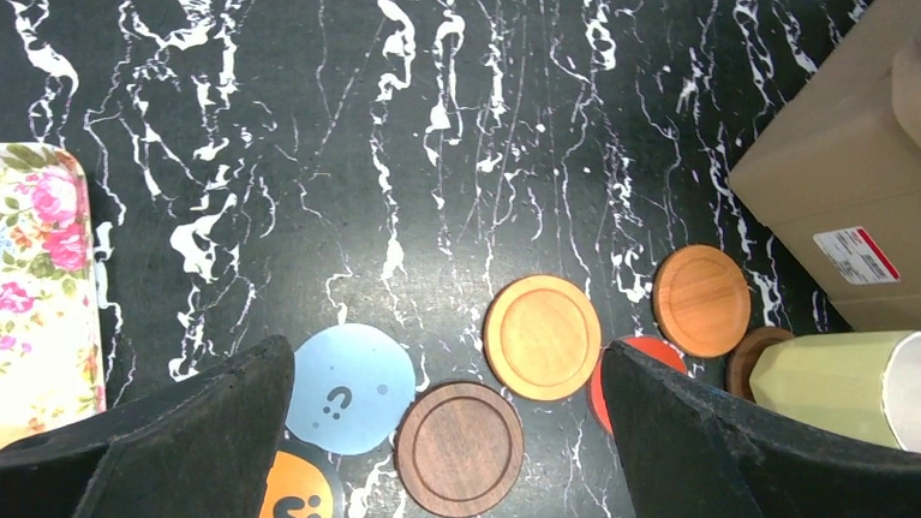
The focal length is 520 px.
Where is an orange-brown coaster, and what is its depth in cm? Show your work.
Position in the image: (701, 292)
Edges: (701, 245), (701, 356)
Size in pixels = 356 − 245 = 111 px
True size ≈ 8.9 cm
Depth = focal length × true size ÷ size in pixels = 520 × 8.9 ÷ 111 = 41.7 cm
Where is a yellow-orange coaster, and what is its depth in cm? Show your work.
Position in the image: (543, 327)
Edges: (542, 275), (542, 399)
Size in pixels = 399 − 275 = 124 px
True size ≈ 8.8 cm
Depth = focal length × true size ÷ size in pixels = 520 × 8.8 ÷ 124 = 36.9 cm
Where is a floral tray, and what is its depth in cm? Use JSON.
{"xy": [27, 315], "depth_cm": 29.3}
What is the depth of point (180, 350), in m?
0.315
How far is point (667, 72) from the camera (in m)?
0.439
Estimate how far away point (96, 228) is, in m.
0.311
